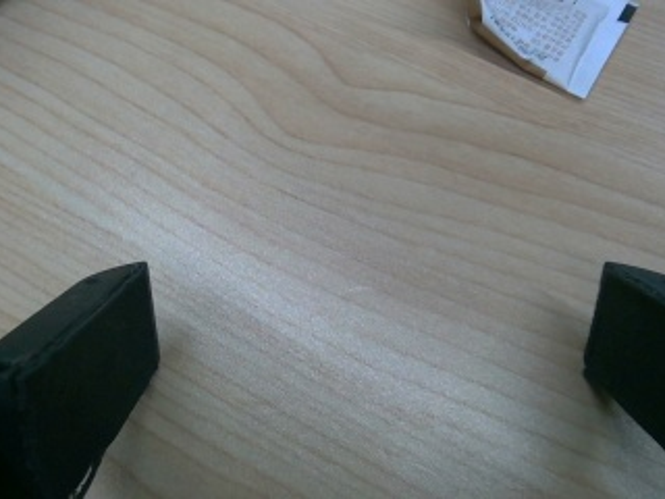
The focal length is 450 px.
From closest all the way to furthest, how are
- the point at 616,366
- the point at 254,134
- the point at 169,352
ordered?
the point at 616,366, the point at 169,352, the point at 254,134

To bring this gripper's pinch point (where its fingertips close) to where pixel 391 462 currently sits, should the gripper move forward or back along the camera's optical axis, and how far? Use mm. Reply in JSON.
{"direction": "back", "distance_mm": 23}

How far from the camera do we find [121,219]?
0.11 metres

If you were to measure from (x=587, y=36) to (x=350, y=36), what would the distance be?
0.07m

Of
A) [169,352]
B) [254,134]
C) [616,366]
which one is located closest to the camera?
[616,366]

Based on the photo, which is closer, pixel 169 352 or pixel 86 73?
pixel 169 352

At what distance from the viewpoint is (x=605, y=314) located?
0.08 metres

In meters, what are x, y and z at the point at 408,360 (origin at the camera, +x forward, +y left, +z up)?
(0.098, -0.016, -0.024)

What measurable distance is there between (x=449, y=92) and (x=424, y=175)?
3.1 centimetres

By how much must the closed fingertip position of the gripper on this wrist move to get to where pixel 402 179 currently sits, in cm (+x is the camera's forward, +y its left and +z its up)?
(0.6, -0.9, 2.5)

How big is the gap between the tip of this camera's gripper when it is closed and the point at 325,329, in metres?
0.02

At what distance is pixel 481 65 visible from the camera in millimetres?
136

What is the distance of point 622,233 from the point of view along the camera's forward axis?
0.364ft

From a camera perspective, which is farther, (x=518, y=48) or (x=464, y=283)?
(x=518, y=48)

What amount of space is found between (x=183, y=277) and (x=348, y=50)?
3.35 inches

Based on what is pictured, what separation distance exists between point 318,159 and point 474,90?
0.169ft

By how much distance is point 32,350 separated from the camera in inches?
2.19

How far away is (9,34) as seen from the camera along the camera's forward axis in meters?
0.14

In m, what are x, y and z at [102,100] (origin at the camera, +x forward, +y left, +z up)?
(0.131, 0.067, 0.043)

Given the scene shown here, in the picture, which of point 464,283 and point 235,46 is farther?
point 235,46

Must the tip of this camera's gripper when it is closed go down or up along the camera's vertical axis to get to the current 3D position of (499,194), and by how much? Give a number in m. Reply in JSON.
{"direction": "up", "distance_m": 0.021}

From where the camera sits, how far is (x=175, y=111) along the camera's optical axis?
12.9cm

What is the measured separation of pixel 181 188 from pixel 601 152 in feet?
0.37

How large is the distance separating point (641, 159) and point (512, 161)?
0.115 ft

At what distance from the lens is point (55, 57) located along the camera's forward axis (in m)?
0.14

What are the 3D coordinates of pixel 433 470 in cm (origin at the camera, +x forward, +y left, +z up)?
(8.8, -2.0, -4.3)

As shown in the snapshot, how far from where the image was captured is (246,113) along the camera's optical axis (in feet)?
0.42
